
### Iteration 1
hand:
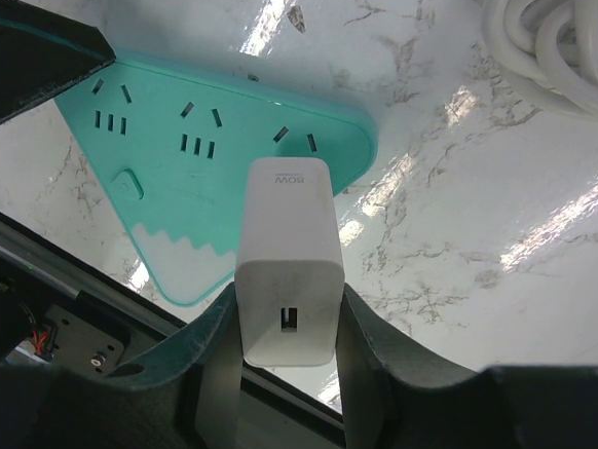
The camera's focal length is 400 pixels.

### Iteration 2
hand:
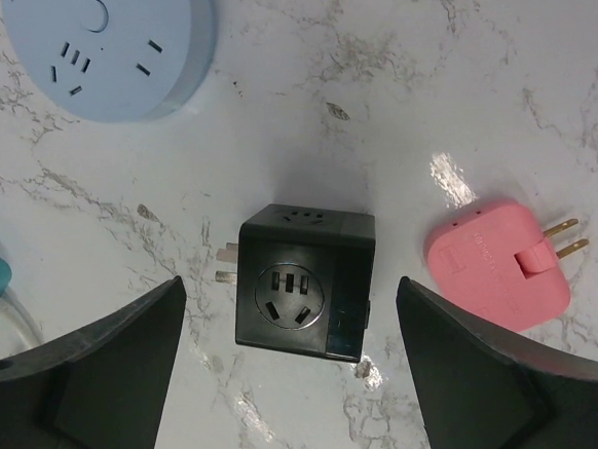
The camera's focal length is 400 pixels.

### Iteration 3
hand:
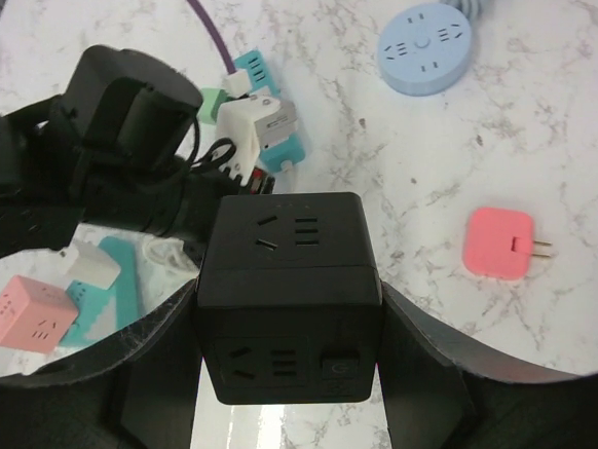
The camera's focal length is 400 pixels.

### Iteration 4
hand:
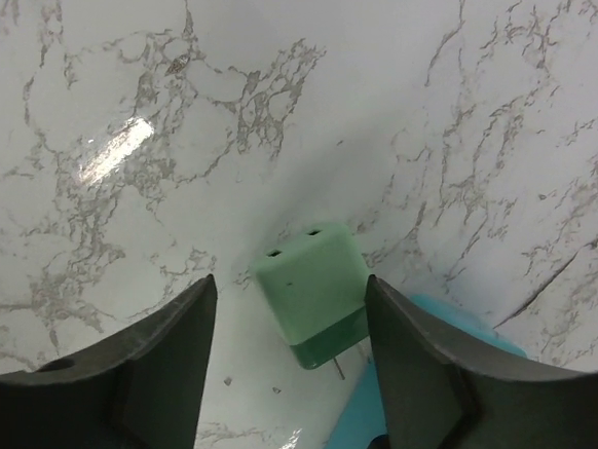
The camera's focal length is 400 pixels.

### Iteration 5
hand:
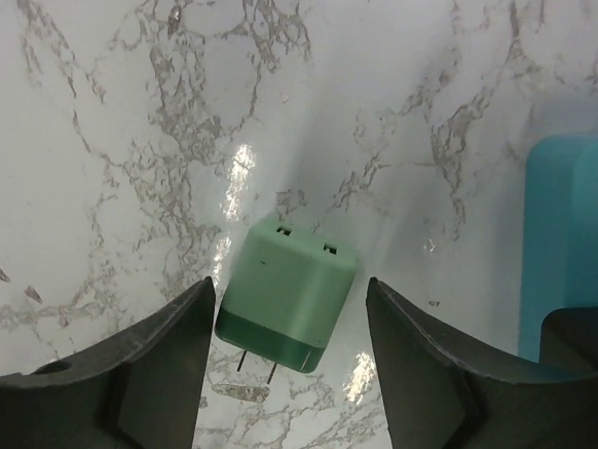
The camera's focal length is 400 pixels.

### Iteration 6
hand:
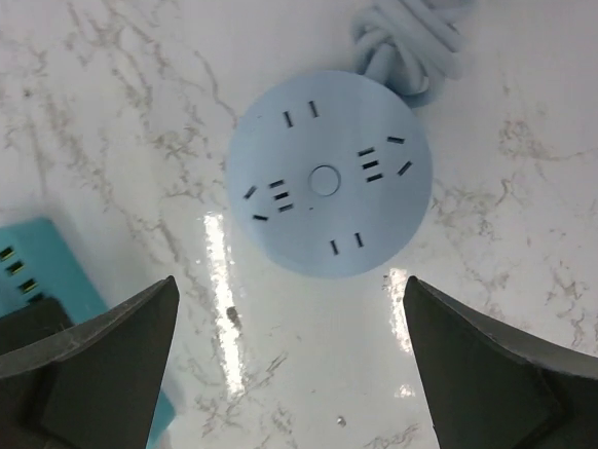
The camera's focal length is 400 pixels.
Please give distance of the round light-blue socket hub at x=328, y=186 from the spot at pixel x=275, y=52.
8.1 centimeters
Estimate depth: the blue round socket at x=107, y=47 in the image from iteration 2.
19.4 centimeters
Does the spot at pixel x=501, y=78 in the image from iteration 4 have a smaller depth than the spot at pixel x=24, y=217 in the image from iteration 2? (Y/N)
Y
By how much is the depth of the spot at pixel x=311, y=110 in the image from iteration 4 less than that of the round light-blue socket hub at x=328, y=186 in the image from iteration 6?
2.8 centimeters
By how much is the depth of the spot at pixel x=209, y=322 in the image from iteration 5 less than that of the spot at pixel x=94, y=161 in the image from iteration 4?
2.5 centimeters
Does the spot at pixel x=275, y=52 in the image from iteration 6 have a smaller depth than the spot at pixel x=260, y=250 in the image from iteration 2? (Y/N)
N
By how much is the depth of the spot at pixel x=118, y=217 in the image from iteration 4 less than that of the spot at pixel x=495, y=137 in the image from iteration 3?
26.3 centimeters
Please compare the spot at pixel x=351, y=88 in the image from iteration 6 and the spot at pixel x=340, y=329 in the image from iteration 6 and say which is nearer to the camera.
the spot at pixel x=351, y=88 in the image from iteration 6
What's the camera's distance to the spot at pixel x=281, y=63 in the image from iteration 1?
18.5 centimeters
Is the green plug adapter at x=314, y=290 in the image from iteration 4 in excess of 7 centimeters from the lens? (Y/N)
Y
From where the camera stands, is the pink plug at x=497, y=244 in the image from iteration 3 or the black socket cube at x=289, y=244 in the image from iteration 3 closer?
the black socket cube
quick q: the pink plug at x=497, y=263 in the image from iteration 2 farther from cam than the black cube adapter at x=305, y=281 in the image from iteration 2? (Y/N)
Y
